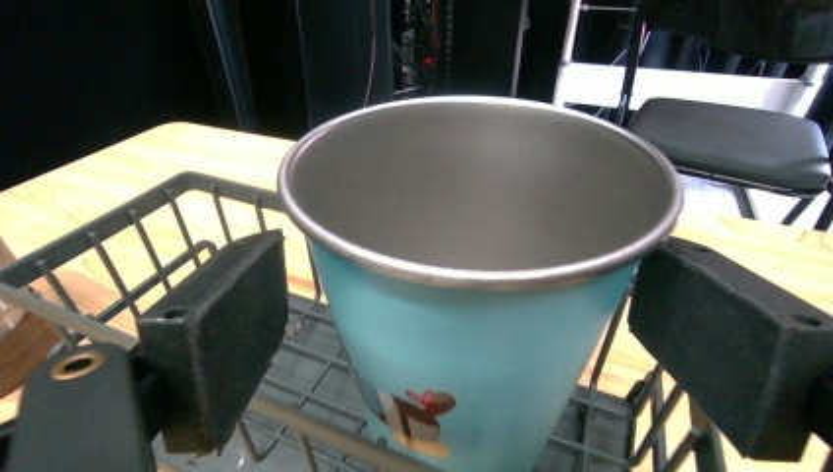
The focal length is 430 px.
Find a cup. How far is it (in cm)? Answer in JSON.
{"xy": [472, 325], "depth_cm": 7.4}
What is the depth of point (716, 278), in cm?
7.0
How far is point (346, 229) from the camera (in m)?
0.12
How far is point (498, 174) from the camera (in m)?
0.13
